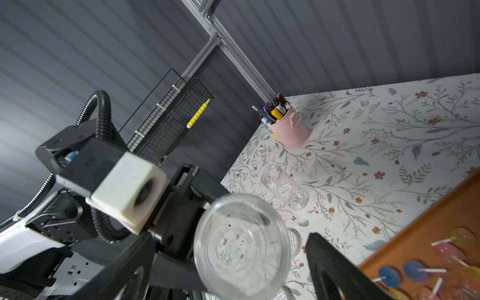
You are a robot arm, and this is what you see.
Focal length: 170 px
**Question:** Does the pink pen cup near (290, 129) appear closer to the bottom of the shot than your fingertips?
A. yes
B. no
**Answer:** B

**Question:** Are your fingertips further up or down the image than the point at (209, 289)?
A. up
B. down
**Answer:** A

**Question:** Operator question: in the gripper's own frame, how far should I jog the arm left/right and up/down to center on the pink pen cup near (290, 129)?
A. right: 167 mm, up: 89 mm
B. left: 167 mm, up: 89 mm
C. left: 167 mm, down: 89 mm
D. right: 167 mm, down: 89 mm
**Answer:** D

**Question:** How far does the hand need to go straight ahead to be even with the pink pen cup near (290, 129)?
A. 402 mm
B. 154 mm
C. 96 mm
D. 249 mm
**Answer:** A

